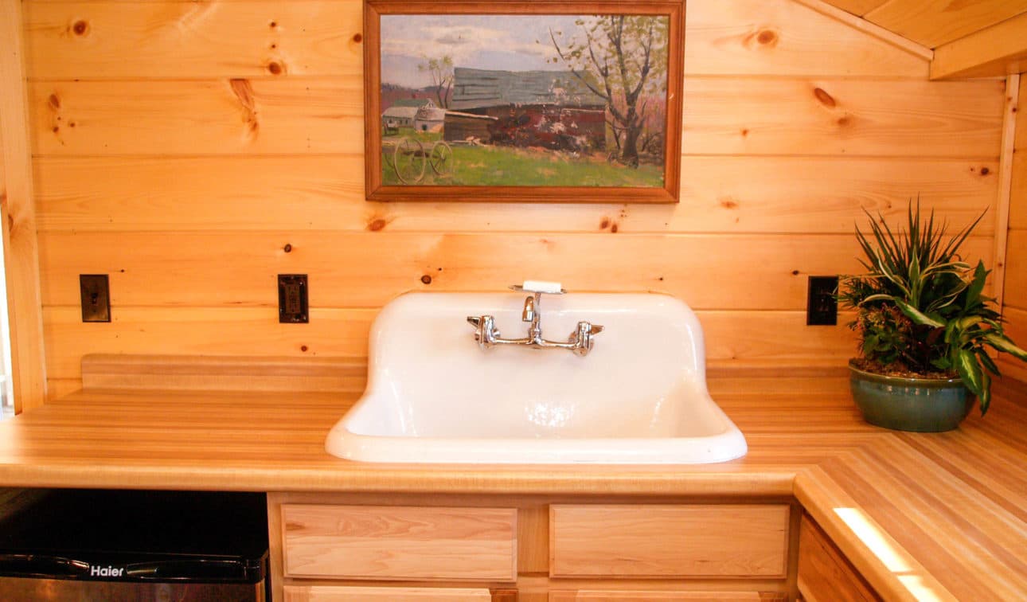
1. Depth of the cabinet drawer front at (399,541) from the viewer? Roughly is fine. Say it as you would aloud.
one hundred seventy centimetres
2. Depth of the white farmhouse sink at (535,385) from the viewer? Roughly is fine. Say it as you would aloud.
two hundred twelve centimetres
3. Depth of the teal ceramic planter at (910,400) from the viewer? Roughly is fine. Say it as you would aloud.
one hundred eighty-seven centimetres
